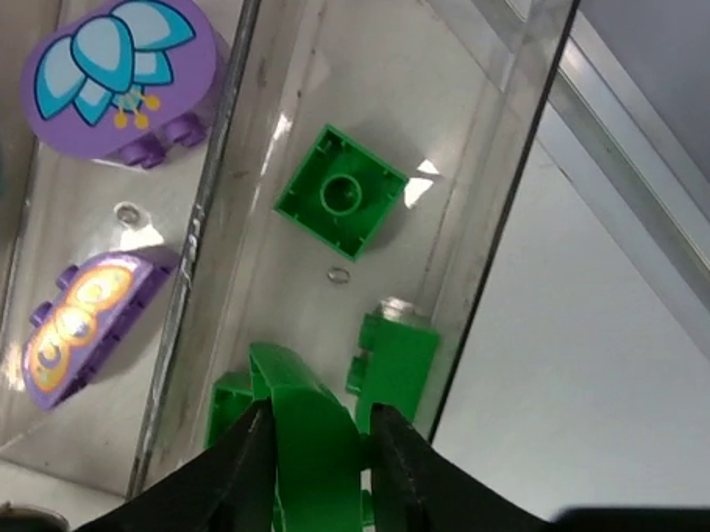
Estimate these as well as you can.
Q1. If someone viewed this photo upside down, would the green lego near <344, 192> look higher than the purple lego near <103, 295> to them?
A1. no

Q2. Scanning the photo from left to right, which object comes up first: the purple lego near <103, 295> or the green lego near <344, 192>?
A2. the purple lego

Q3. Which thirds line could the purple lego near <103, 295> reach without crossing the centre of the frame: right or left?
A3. left

